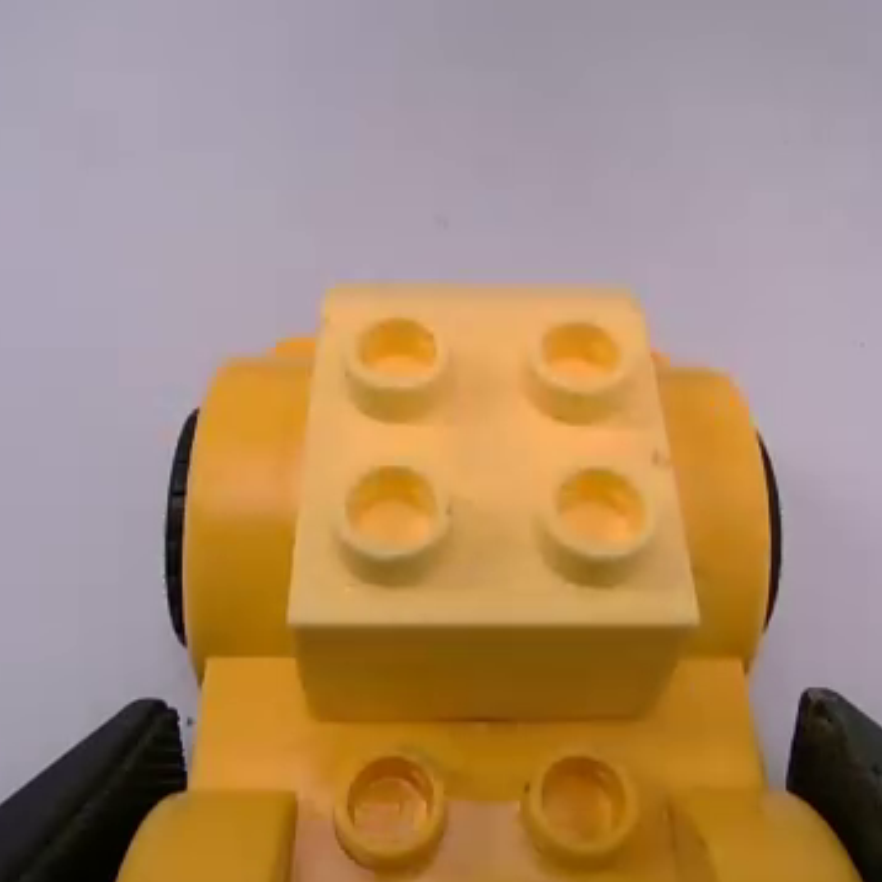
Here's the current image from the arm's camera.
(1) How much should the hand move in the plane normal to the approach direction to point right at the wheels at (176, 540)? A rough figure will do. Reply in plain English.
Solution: The sideways and vertical offset from the gripper's axis to the wheels at (176, 540) is 3 centimetres left and 2 centimetres up.
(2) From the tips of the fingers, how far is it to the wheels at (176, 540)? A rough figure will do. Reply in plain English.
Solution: Something like 4 centimetres.
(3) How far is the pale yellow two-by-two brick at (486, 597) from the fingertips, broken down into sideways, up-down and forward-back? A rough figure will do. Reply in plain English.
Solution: To get to the pale yellow two-by-two brick at (486, 597): 0 centimetres right, 3 centimetres up and 1 centimetre back.
